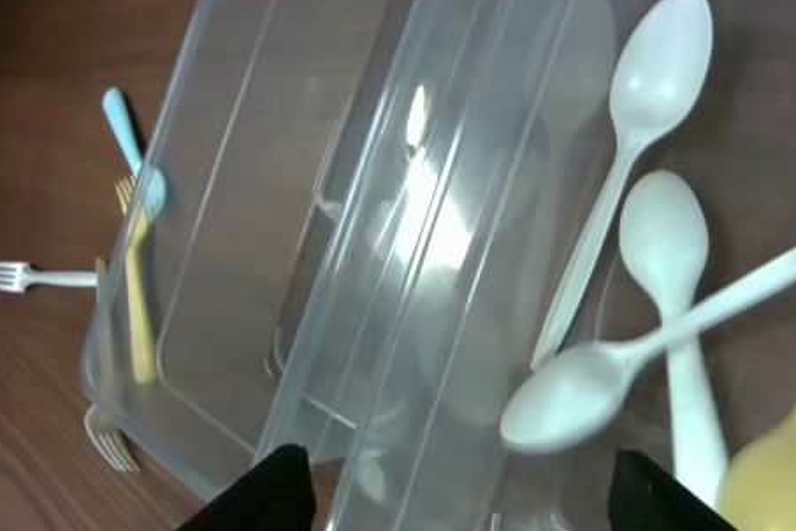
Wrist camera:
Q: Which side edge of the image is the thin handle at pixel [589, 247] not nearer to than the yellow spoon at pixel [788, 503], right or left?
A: right
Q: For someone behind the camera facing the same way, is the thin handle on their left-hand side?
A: no
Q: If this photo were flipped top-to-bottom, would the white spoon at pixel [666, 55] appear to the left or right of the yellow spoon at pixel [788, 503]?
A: left
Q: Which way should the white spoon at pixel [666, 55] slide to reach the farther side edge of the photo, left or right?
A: left
